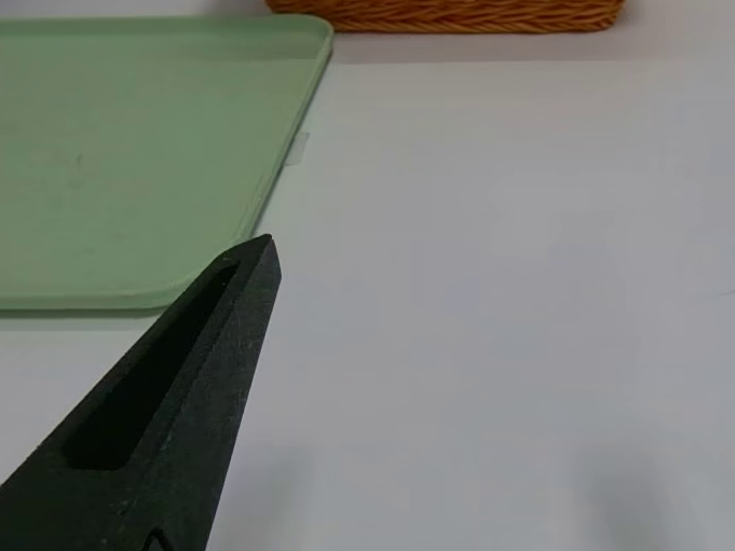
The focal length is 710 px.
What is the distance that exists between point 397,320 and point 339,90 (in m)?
0.202

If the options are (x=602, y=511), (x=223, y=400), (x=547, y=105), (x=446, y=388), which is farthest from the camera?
(x=547, y=105)

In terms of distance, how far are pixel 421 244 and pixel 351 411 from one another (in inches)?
3.55

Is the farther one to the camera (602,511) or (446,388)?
(446,388)

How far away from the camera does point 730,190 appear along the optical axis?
300 millimetres

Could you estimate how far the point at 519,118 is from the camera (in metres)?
0.370

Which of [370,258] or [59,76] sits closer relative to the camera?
[370,258]

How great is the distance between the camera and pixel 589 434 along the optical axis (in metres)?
0.209

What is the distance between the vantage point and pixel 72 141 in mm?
390

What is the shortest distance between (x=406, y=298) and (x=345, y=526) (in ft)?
0.315

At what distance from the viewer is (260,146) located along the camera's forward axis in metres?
0.368

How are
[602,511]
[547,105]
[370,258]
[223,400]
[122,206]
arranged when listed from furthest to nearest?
[547,105], [122,206], [370,258], [602,511], [223,400]

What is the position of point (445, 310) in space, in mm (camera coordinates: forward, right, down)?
(261, 30, 13)

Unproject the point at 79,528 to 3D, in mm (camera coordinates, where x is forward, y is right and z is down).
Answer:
(75, -28, 25)

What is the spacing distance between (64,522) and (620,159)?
1.007 ft

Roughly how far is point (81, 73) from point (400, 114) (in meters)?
0.205

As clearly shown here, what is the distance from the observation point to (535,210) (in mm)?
303

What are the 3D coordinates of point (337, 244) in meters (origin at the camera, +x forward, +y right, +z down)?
(0.301, -0.011, -0.013)

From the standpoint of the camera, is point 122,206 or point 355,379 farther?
point 122,206

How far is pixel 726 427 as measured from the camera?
20.2 cm

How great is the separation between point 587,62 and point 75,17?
33.6 cm

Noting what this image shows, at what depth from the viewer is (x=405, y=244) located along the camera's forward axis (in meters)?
0.295

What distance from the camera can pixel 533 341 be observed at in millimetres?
242
